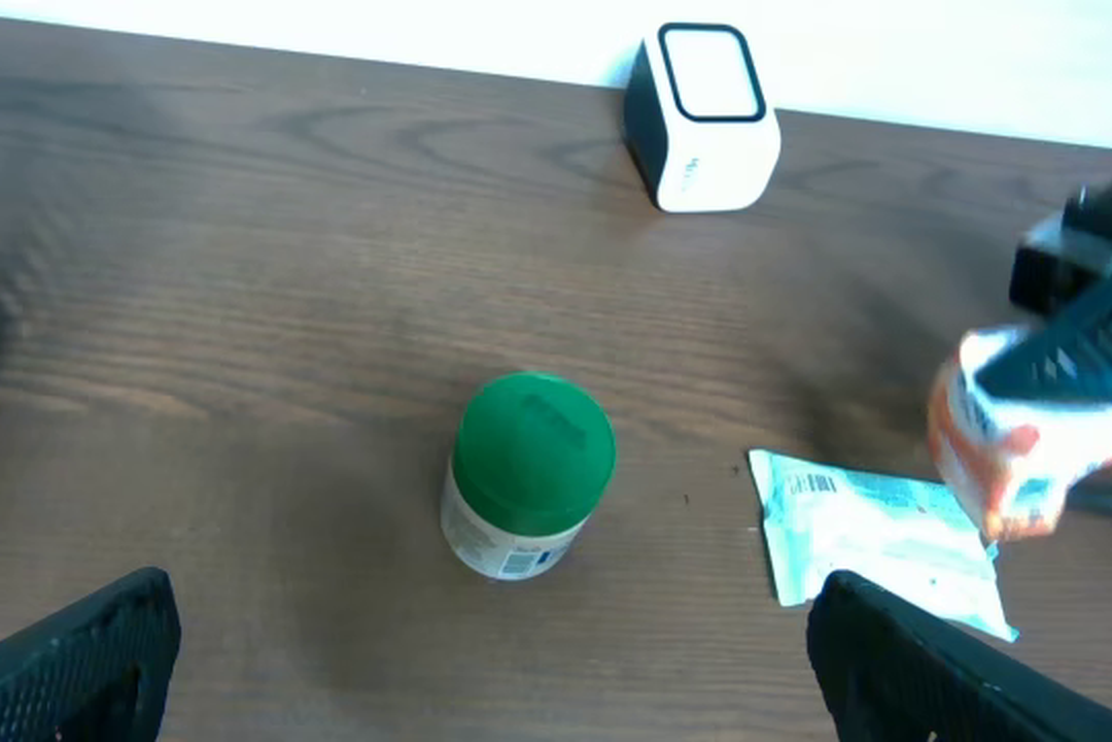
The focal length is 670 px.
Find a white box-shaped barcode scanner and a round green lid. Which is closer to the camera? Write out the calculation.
White box-shaped barcode scanner: at (701, 120), depth ≈ 45.8 cm
Round green lid: at (536, 442), depth ≈ 27.0 cm
Compare the depths: 27.0 < 45.8
Closer: round green lid
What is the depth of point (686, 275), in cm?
46.3
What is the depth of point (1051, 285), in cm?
29.5
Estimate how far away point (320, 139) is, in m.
0.489
